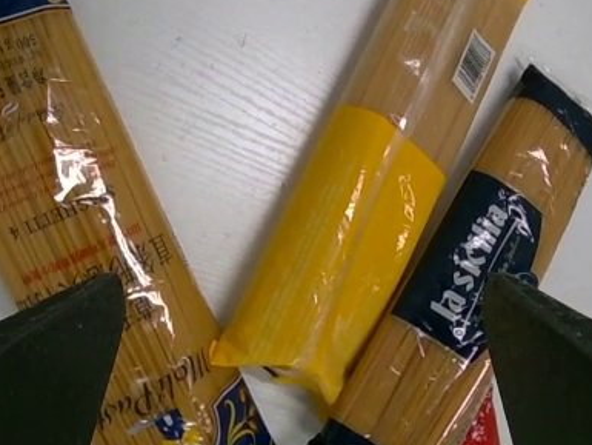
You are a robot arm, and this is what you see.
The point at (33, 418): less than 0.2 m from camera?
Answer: yes
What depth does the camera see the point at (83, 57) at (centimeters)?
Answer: 27.0 cm
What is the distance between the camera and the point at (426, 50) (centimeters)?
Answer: 33.3 cm
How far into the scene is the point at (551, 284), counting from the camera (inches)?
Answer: 15.9 in
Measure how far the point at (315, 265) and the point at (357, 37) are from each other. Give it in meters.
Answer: 0.137 m
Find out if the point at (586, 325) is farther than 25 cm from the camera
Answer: no
